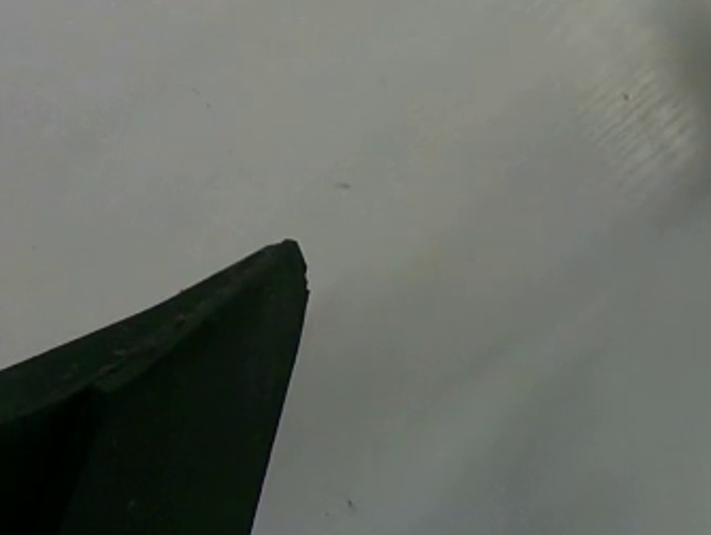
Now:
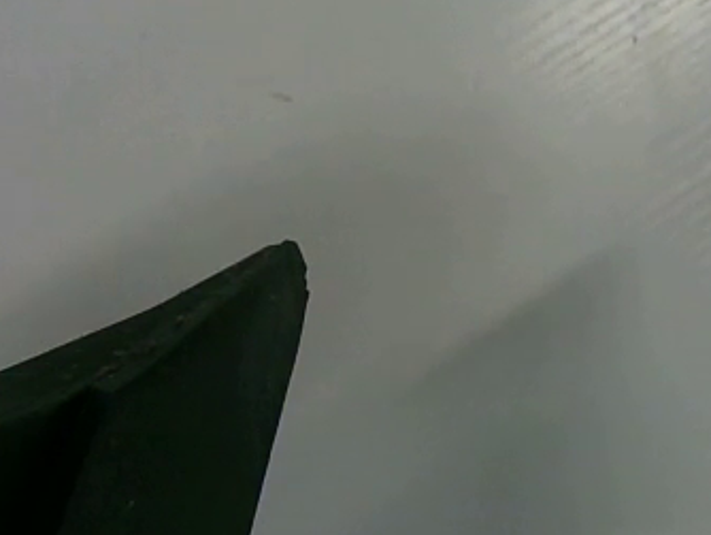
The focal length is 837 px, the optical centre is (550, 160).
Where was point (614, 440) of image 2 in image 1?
[656, 448]
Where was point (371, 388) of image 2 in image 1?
[441, 422]
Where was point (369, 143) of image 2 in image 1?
[415, 214]
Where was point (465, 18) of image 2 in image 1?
[480, 100]
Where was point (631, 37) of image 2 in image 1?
[621, 95]
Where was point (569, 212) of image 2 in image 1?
[589, 250]
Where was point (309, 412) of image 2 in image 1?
[391, 448]
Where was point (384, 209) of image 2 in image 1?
[433, 268]
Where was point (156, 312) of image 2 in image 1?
on the gripper
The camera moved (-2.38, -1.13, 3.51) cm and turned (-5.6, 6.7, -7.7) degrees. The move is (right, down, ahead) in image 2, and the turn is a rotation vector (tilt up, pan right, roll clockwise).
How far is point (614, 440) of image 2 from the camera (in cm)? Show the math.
Match in image 1: (656, 448)
Lens distortion: small
Without the rotation = (656, 448) rotated by (5.6, -6.7, 7.7) degrees = (523, 363)
Parallax in x = 523 - 614 = -91 px
Pixels from centre = 523 - 550 = -27 px
Depth = (focal length * move right - pixels from centre * move ahead) / parallax = (837 * (-2.38) - (-27) * 3.51) / (-91) = (-1992.06 - (-94.77)) / (-91) = -1897.29 / (-91) = 20.8 cm
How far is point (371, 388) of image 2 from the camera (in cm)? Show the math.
Match in image 1: (441, 422)
Lens distortion: small
Without the rotation = (441, 422) rotated by (5.6, -6.7, 7.7) degrees = (315, 317)
Parallax in y = 317 - 388 = -71 px
Pixels from centre = 317 - 160 = 157 px
Depth = (focal length * move down - pixels from centre * move ahead) / parallax = (837 * (-1.13) - 157 * 3.51) / (-71) = (-945.81 - 551.07) / (-71) = -1496.88 / (-71) = 21.1 cm
